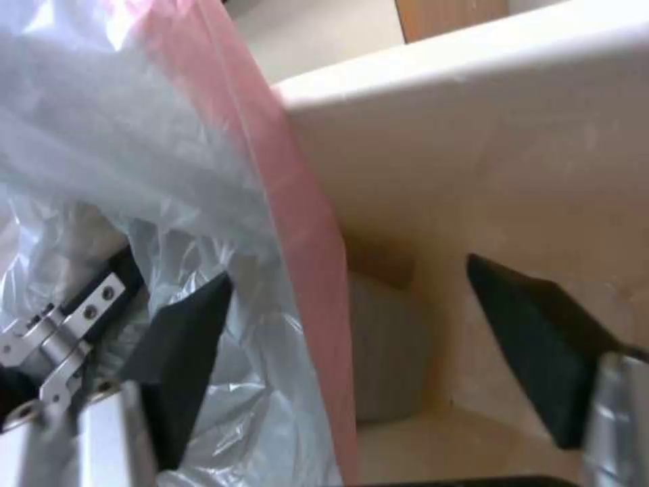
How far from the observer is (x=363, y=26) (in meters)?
0.29

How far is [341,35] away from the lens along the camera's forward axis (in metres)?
0.31

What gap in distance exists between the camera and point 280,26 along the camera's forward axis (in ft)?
1.09
